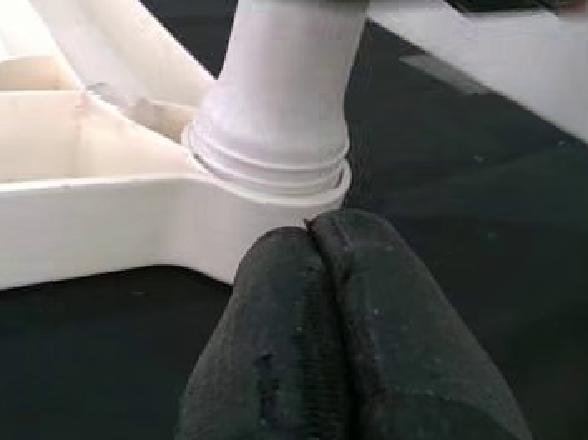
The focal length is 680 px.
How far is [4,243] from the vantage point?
191mm

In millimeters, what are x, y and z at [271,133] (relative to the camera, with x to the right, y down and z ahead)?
(-7, -27, 208)

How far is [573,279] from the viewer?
12.08 inches

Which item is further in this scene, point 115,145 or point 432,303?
point 115,145

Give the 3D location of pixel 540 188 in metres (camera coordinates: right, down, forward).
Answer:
(0.131, -0.017, 0.363)

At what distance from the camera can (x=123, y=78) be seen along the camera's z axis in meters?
0.326

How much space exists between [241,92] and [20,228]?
0.076 m

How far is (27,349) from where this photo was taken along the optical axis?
0.617ft

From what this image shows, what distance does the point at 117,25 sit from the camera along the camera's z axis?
0.337 metres

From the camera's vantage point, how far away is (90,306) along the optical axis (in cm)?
20.7

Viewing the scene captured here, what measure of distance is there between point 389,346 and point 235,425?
16mm

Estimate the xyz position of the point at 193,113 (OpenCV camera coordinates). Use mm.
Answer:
(-36, -38, 239)

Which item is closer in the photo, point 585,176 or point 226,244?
point 226,244

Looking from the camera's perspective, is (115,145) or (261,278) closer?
(261,278)

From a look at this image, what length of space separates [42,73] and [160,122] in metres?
0.045

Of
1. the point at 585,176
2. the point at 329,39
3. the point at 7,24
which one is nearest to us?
the point at 329,39

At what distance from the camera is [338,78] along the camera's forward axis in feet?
0.681

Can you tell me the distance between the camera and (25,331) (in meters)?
0.193

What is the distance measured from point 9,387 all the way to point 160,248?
0.065 meters

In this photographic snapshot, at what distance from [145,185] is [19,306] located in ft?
0.169

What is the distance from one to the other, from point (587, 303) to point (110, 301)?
21.0cm

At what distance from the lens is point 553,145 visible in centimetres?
41.0

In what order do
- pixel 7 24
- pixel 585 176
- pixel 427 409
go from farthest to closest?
pixel 585 176 → pixel 7 24 → pixel 427 409
